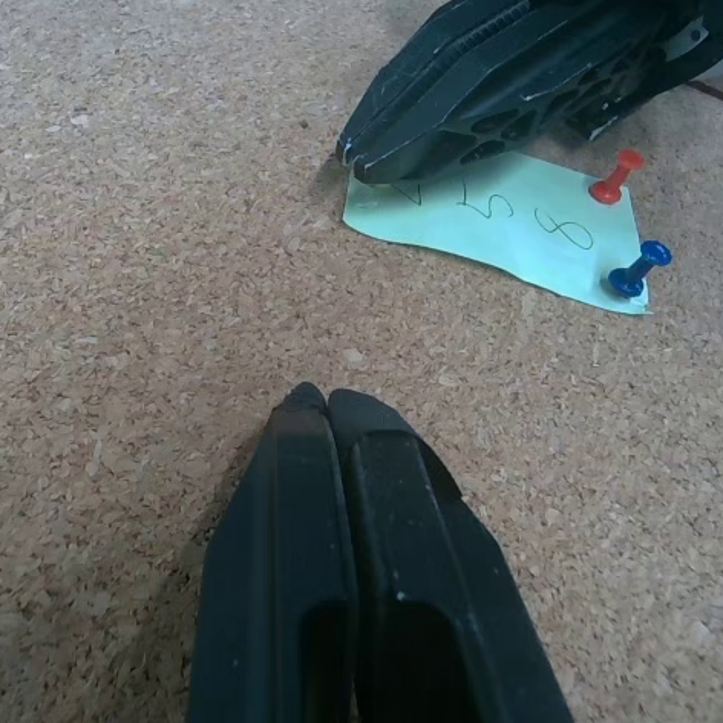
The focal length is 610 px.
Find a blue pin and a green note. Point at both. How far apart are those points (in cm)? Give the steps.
Blue pin: pixel (633, 273), depth: about 13.6 cm
Green note: pixel (507, 218), depth: about 14.9 cm
Difference across the image: about 2.8 cm
Depth difference = 14.9 - 13.6 = 1.3 cm
Distance = sqrt(difference across the image^2 + depth difference^2) = sqrt(2.8^2 + 1.3^2) = 3.1 cm
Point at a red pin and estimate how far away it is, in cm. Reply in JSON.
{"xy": [615, 175], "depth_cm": 15.6}
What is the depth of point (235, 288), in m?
0.122
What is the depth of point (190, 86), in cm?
15.6
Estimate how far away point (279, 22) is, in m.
0.183
